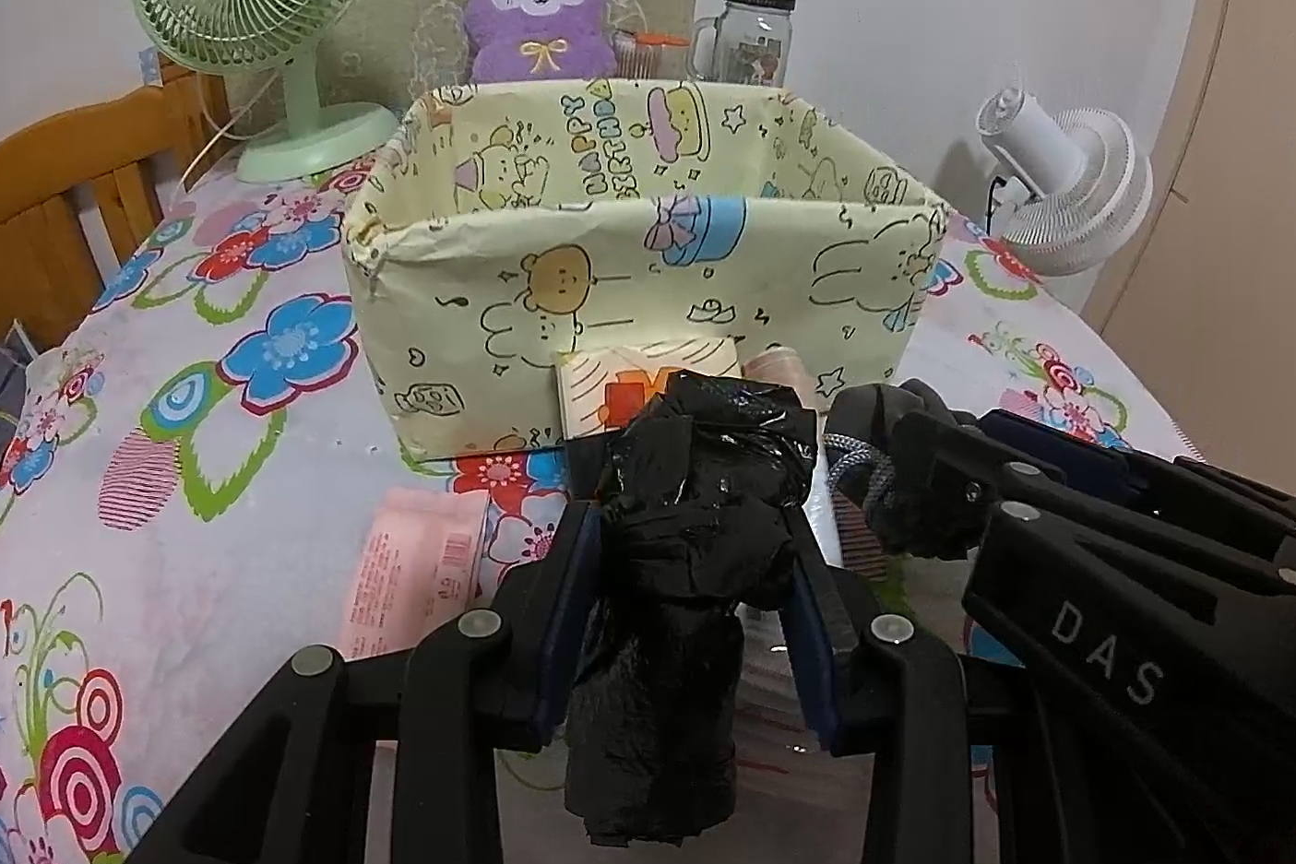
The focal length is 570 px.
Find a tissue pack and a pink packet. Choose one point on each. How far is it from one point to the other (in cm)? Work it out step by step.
Tissue pack: at (648, 373), depth ≈ 15.9 cm
Pink packet: at (417, 558), depth ≈ 15.8 cm
Gap in the image plane ≈ 9.4 cm
Depth gap = 15.9 - 15.8 = 0.1 cm
Straight-line distance = √(gap in the image plane² + depth gap²) = √(9.4² + 0.1²) = 9.4 cm
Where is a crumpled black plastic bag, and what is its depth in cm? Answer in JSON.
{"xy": [684, 558], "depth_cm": 10.4}
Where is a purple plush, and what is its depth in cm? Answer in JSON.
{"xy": [537, 14], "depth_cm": 43.5}
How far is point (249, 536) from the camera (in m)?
0.159
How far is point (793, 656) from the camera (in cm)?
8.8
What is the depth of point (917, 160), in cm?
79.3
